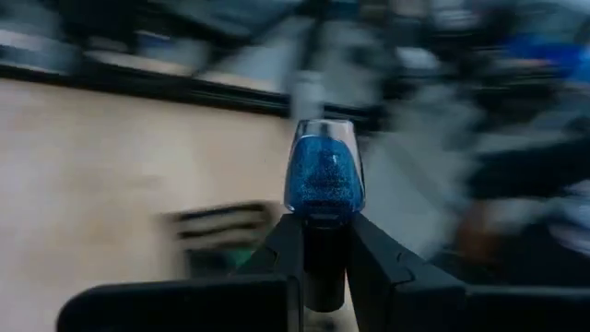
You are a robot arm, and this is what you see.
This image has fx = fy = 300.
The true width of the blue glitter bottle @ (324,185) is 23 mm.
